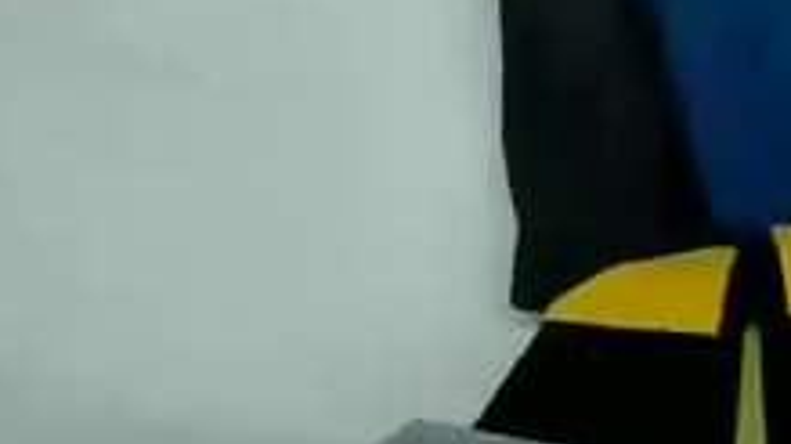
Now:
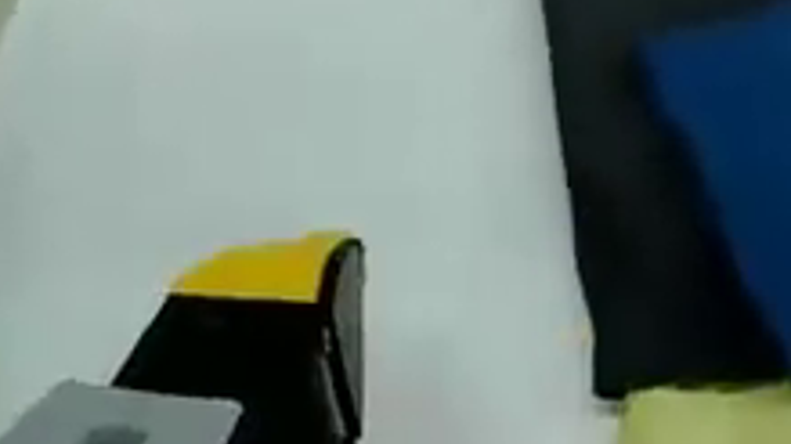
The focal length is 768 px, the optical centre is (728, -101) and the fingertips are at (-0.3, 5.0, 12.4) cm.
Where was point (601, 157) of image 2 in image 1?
[551, 4]
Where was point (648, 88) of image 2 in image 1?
out of view
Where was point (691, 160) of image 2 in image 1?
[656, 14]
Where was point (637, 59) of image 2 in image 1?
out of view
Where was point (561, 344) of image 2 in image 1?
[477, 225]
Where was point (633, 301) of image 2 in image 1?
[566, 183]
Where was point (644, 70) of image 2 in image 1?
out of view
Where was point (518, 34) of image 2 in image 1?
out of view
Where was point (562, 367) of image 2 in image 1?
[475, 253]
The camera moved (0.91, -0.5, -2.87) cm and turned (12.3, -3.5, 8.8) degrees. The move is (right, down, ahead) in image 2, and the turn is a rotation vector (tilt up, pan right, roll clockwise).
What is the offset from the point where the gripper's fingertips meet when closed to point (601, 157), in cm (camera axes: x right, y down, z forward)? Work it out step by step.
Match in image 1: (551, 4)
Lens distortion: too large to triangulate
Depth by eye ≈ 16.3 cm
Right of the camera ≈ -2.8 cm
Down from the camera ≈ 5.7 cm
Offset = (right, down, depth) - fingertips = (-2.8, 5.7, 16.3) - (-0.3, 5.0, 12.4) = (-2.5, 0.7, 3.9) cm
Would the fingertips close on that exact spot? no
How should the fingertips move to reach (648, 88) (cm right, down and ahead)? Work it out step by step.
Match in image 1: out of view, so can't triangulate
Depth by eye ≈ 17.6 cm
Right of the camera = (x - centre x) · depth / focal length = (648 - 728) · 17.6 / 768 = -1.8 cm
Down from the camera = (y - centre y) · depth / focal length = (88 - (-101)) · 17.6 / 768 = 4.3 cm
Offset = (right, down, depth) - fingertips = (-1.8, 4.3, 17.6) - (-0.3, 5.0, 12.4) = (-1.5, -0.7, 5.2) cm
Would the fingertips close on that exact spot? no
